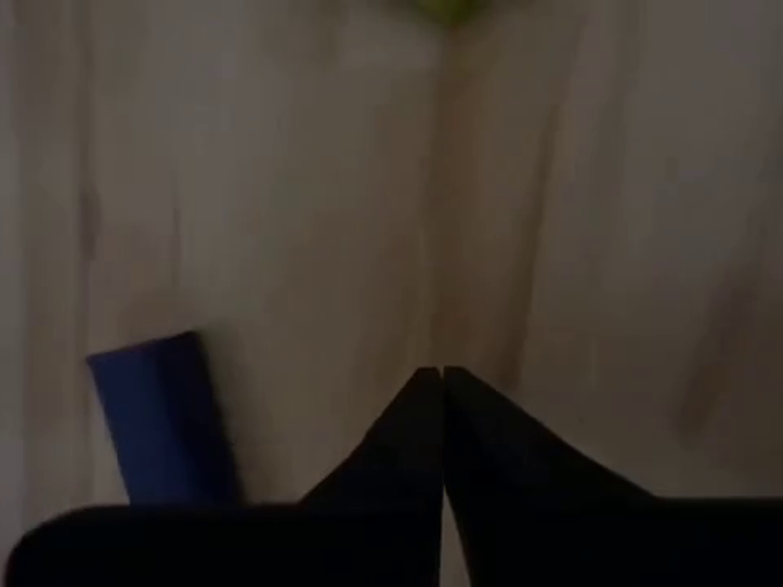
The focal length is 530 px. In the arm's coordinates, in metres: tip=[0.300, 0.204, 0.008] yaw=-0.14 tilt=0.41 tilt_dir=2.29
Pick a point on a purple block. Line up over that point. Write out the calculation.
Purple block: pixel (162, 414)
Going straight down, the gripper lands at: (450, 383)
Offset right in the image ≈ -0.064 m
Offset up in the image ≈ -0.008 m
Image right, in the arm's axes = (cos(yaw), sin(yaw)) = (cos(-0.14), sin(-0.14)) = (0.990, -0.140)
Image up, in the arm's axes = (-sin(yaw), cos(yaw)) = (0.140, 0.990)
Move = offset right · image right + offset up · image up = -0.064 · (0.990, -0.140) + (-0.008) · (0.140, 0.990) = (-0.064, 0.001) m
Target = tip + move = (0.300, 0.204) + (-0.064, 0.001) = (0.236, 0.205) m
Length of the move = √((-0.064)² + 0.001²) = 0.064 m
Already lined up (within 0.02 m)? 0.064 ≥ 0.02, so no
